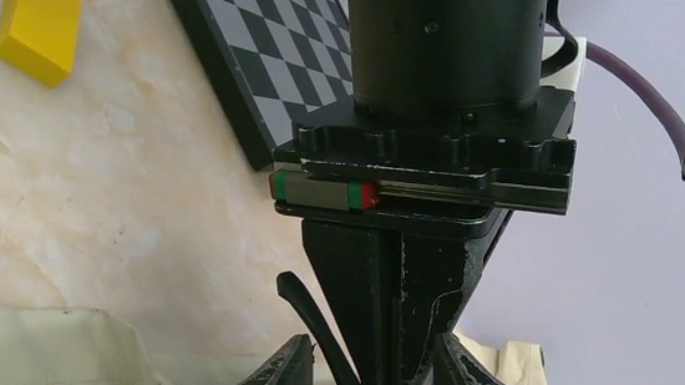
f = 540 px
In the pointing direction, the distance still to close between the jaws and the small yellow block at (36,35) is 13 centimeters.
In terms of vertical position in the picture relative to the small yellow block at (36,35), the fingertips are further down.
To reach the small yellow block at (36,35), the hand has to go left.
